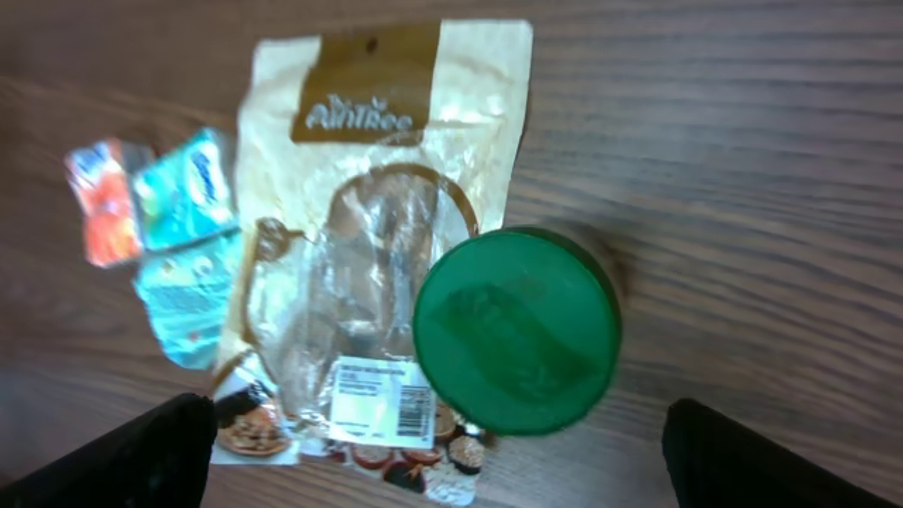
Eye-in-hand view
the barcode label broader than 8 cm No.
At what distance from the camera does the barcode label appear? The barcode label appears at a camera distance of 22.0 cm.
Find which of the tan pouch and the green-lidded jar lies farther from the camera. Checking the tan pouch against the green-lidded jar, the farther from the camera turns out to be the tan pouch.
